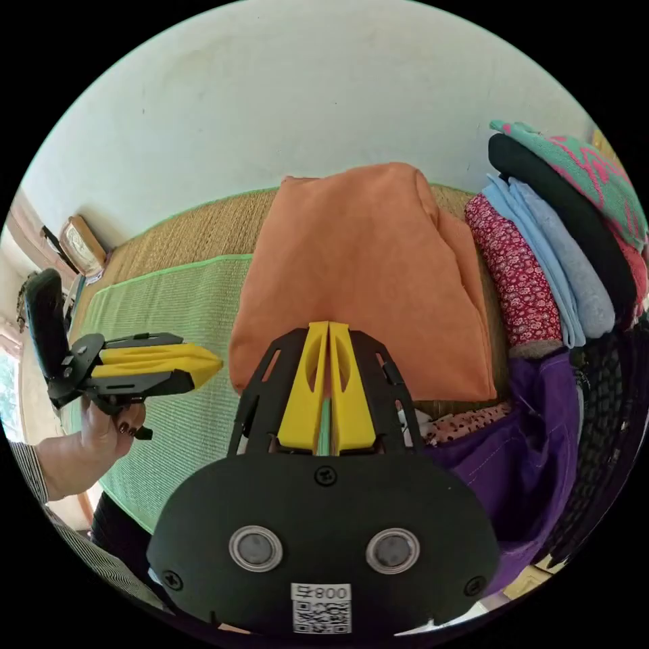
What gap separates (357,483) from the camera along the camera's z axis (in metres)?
0.043

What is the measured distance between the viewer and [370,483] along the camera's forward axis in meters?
0.043

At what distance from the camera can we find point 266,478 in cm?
4.3

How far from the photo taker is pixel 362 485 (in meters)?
0.042
